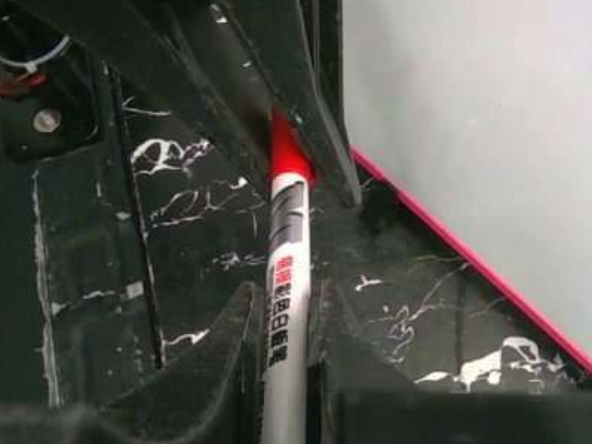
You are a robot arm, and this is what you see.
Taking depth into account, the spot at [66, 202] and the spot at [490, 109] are 290 mm apart.
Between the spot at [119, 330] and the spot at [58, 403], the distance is 55 mm.
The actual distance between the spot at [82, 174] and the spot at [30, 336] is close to 115 mm.
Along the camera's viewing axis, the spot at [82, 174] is 454 mm out.
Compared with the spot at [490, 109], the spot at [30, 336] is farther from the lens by 105 mm.
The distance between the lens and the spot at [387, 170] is 365 mm.
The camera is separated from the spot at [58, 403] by 395 mm.
